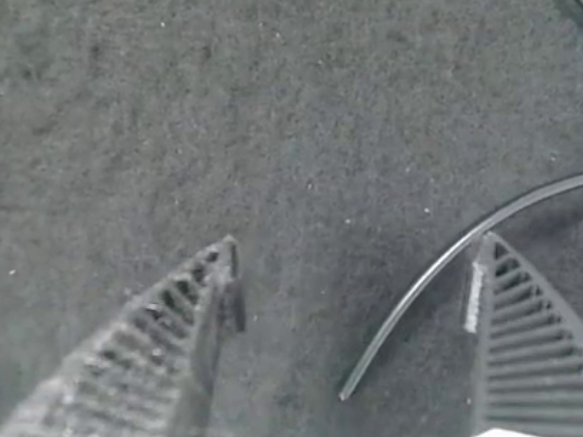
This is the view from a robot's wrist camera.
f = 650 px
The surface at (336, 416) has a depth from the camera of 16 centimeters.
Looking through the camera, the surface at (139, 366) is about 10 centimeters away.
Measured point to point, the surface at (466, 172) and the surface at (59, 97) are 11 centimeters apart.
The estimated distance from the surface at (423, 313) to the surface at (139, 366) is 8 centimeters.
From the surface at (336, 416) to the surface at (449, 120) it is 8 centimeters.
